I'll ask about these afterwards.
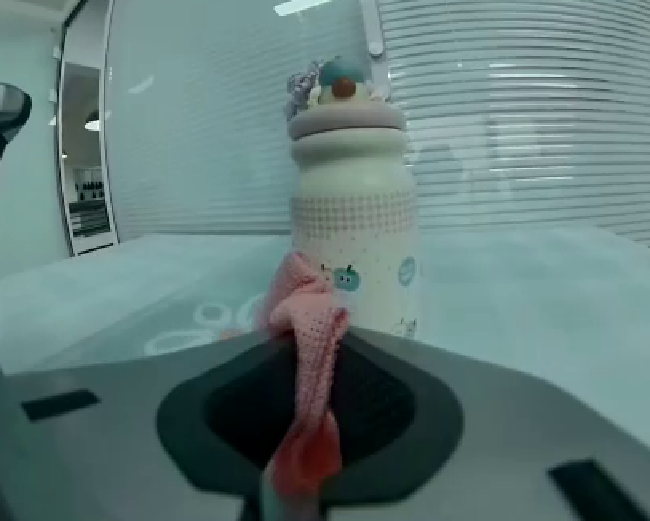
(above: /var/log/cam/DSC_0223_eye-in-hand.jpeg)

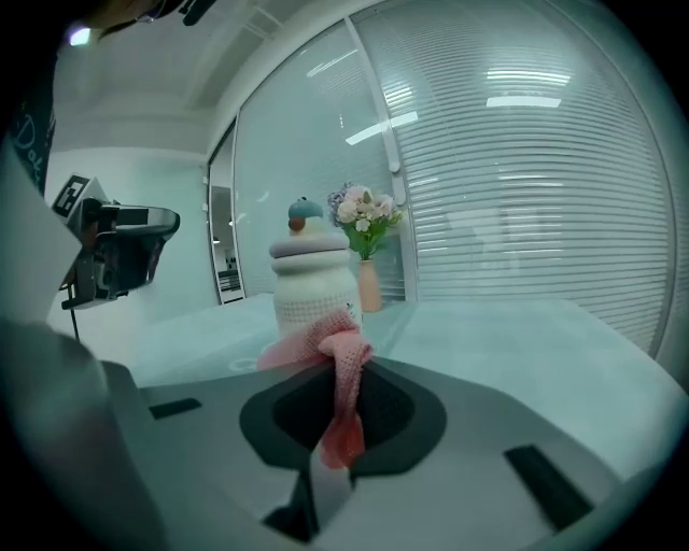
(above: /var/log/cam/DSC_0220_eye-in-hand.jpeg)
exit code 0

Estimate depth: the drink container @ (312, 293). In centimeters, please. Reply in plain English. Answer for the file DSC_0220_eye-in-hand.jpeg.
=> The image puts the drink container @ (312, 293) at a depth of 10.7cm.
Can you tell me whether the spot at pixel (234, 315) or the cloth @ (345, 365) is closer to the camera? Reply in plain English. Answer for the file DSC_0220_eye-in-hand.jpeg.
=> Comparing the spot at pixel (234, 315) with the cloth @ (345, 365), the nearer to the camera is the cloth @ (345, 365).
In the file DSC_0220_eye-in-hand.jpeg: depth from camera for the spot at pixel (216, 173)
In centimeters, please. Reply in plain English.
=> The z-distance from the camera to the spot at pixel (216, 173) is 150.5cm.
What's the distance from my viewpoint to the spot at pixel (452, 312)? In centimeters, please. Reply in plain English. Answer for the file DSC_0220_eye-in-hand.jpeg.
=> The spot at pixel (452, 312) appears at a camera distance of 31.8cm.
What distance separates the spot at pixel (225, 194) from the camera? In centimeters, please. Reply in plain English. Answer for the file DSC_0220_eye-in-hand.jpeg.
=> The camera is separated from the spot at pixel (225, 194) by 172.1cm.
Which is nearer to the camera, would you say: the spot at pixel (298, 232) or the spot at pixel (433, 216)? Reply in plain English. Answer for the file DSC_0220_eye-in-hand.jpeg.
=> In the depth comparison of the spot at pixel (298, 232) and the spot at pixel (433, 216), the closer one is the spot at pixel (298, 232).
